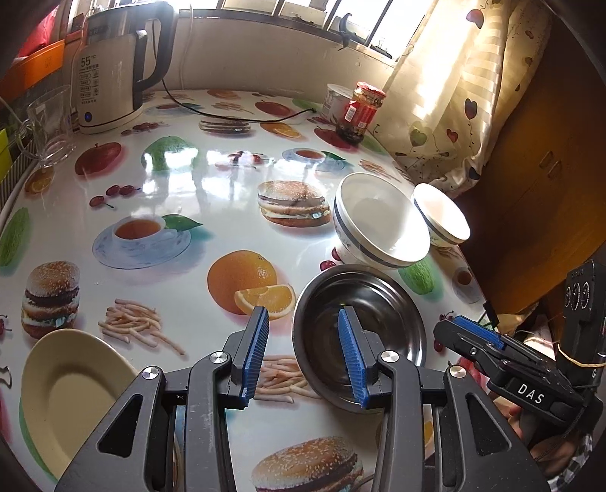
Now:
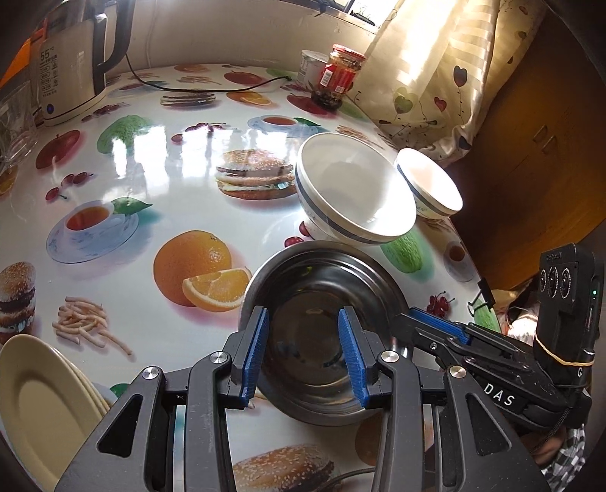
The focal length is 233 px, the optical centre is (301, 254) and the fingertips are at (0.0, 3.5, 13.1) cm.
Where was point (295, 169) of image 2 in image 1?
[333, 202]
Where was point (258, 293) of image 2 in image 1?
[305, 307]
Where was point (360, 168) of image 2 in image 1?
[385, 204]
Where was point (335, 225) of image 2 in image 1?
[366, 251]
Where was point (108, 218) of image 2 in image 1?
[160, 232]
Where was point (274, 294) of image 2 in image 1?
[316, 307]
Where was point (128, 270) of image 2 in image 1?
[182, 280]
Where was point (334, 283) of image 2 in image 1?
[363, 300]
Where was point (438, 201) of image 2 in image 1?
[448, 231]
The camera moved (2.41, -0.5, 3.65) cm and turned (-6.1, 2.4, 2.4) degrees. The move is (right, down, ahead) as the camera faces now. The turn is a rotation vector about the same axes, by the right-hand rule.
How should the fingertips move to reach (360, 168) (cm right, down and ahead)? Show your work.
Same point in image 1: (385, 204)
Lens distortion: too large to triangulate
Estimated depth ≈ 20.7 cm
Right of the camera ≈ 5.7 cm
Down from the camera ≈ -8.1 cm
Offset = (right, down, depth) − fingertips = (5.7, -8.1, 20.7) − (0.0, 3.5, 13.1) = (5.7, -11.6, 7.6) cm
Between the fingers? no
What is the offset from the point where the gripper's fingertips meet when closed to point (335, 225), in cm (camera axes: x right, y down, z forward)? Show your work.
Same point in image 1: (366, 251)
Lens distortion: too large to triangulate
Estimated depth ≈ 15.6 cm
Right of the camera = (x − centre x) × depth / focal length = (335 − 301) × 15.6 / 233 = 2.3 cm
Down from the camera = (y − centre y) × depth / focal length = (225 − 254) × 15.6 / 233 = -1.9 cm
Offset = (right, down, depth) − fingertips = (2.3, -1.9, 15.6) − (0.0, 3.5, 13.1) = (2.3, -5.4, 2.5) cm
Between the fingers? no
